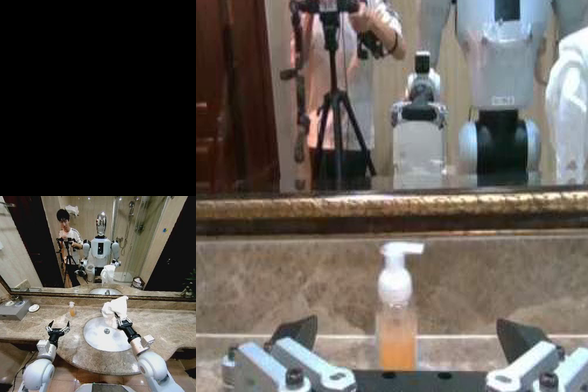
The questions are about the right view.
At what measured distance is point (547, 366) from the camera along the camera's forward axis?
131mm

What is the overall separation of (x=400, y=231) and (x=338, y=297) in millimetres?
127

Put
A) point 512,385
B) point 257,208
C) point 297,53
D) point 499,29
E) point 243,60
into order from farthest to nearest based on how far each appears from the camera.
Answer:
point 243,60, point 297,53, point 499,29, point 257,208, point 512,385

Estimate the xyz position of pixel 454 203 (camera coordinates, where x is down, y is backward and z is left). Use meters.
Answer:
(0.008, -0.541, -0.089)

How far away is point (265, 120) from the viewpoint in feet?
6.357

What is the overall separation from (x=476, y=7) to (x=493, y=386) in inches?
45.22

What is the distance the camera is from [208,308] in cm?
60.8

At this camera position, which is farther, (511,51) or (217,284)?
(511,51)

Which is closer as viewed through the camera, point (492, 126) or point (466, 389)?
point (466, 389)

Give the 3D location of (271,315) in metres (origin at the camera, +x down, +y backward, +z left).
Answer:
(0.144, -0.602, 0.194)

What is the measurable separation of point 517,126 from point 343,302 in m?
0.810

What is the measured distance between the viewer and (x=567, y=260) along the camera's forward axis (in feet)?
1.807

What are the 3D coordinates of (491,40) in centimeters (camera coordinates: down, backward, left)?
(-34.6, -112.0, -29.5)

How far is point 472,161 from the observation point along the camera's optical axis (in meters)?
1.203

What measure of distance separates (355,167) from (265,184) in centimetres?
56.8

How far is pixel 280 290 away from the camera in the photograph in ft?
1.946

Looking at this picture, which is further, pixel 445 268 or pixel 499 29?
pixel 499 29

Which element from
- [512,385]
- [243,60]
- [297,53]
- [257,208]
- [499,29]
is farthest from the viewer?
[243,60]

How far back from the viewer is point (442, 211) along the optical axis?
21.47 inches

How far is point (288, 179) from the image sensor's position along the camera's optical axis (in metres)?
1.993

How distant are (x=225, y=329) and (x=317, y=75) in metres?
1.154

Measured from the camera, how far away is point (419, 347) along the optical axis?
1.866 feet

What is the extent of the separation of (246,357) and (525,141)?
1174mm
